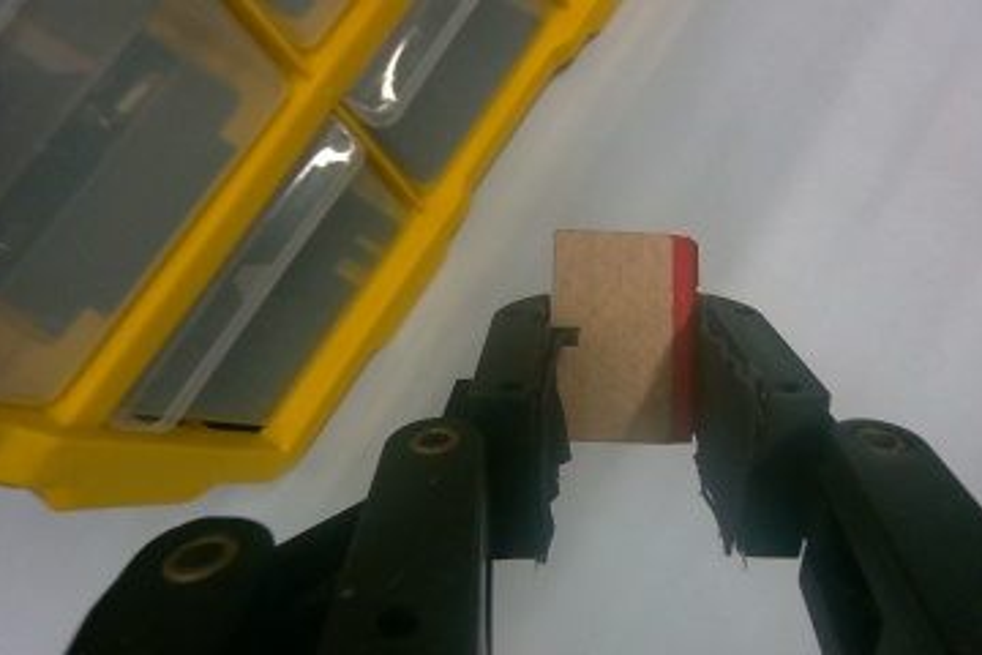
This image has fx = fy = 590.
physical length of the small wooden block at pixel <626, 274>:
0.031 m.
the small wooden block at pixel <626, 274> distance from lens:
0.089 m.
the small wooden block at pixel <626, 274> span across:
0.017 m.
